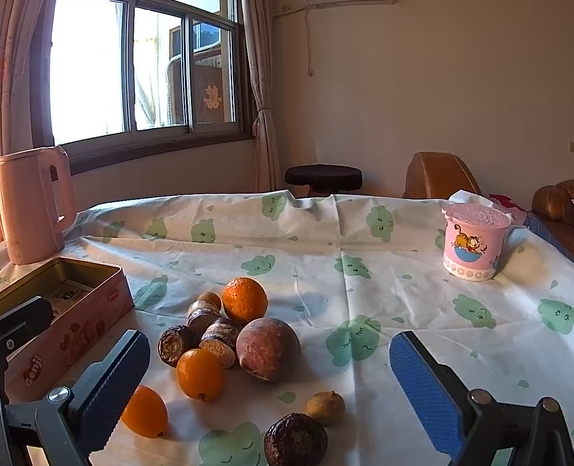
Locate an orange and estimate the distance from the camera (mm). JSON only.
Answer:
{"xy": [244, 299], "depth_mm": 253}

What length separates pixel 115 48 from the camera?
3.837 feet

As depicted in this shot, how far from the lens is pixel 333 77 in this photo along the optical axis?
2.256m

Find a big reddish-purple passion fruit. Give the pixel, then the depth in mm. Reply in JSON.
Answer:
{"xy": [268, 349], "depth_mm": 187}

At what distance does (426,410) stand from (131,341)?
0.347 feet

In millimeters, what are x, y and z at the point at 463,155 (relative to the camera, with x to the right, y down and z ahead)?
(1464, -654, 2030)

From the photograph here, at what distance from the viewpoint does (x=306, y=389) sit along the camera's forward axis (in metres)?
0.193

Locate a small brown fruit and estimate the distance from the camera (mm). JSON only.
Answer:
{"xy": [325, 407], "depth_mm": 157}

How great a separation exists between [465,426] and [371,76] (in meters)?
2.576

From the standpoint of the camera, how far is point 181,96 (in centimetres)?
174.2

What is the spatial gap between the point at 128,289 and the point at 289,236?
24.4 cm

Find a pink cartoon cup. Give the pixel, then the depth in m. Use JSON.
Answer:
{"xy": [473, 240], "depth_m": 0.312}

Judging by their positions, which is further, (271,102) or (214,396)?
(271,102)

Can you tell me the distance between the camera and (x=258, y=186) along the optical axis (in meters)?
2.483

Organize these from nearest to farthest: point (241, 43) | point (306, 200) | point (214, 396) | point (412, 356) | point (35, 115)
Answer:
1. point (412, 356)
2. point (214, 396)
3. point (306, 200)
4. point (35, 115)
5. point (241, 43)

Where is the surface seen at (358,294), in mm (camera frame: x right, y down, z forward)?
(78, 67, 306)

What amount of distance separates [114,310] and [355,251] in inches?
12.94

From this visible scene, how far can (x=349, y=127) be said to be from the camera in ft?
7.749

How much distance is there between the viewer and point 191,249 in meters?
0.430

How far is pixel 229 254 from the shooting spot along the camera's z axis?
0.419 metres

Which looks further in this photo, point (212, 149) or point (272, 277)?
point (212, 149)
